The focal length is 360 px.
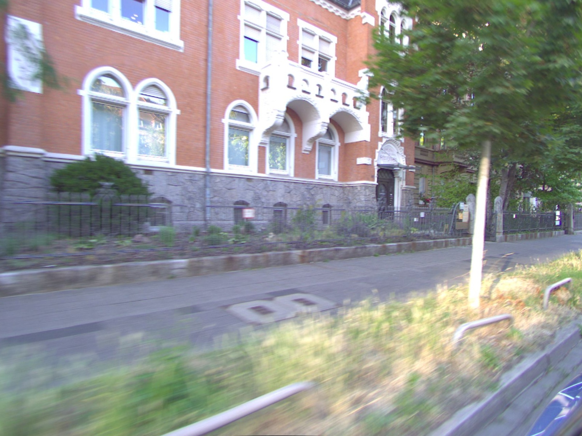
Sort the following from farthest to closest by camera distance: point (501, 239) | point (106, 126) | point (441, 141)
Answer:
1. point (501, 239)
2. point (106, 126)
3. point (441, 141)

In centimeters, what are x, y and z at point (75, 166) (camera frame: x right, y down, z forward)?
(-533, -122, 879)

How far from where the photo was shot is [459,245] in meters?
13.4

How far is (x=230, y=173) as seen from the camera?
545 inches

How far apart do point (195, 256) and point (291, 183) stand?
9.71 meters

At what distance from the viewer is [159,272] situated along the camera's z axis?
6.11 m

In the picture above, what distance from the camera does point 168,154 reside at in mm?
12395

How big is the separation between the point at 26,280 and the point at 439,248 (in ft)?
36.6

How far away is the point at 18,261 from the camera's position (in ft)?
18.1

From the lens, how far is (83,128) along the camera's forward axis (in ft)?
34.4

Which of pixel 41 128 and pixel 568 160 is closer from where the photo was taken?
pixel 568 160

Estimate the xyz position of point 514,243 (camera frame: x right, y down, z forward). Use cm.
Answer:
(907, 100, 1493)

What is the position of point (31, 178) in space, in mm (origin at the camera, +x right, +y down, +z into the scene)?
(-6731, -985, 9145)

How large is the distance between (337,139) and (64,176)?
1239cm

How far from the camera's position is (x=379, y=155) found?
18.2 meters

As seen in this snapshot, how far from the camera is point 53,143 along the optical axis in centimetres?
1000

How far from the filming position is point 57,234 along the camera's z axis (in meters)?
8.52

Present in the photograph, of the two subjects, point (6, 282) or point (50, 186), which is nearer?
point (6, 282)

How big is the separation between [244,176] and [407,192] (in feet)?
32.2

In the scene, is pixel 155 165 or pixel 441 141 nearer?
pixel 441 141

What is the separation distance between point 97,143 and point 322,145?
10.1 metres

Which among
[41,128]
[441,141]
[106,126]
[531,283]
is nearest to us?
[441,141]

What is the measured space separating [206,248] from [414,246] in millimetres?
6751
